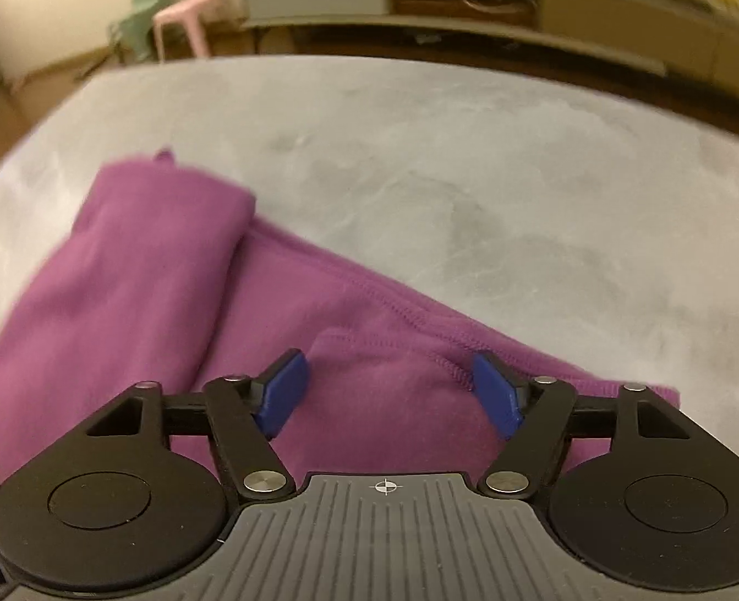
Which is closest to the camera between pixel 562,269 and the grey bench near 492,186? Pixel 562,269
Which is closest to the camera between pixel 527,61 and pixel 258,111? Pixel 258,111
Which is closest to the camera between pixel 704,378 and pixel 246,479? Pixel 246,479
Which is closest to the camera between pixel 425,1 and pixel 624,257? Pixel 624,257
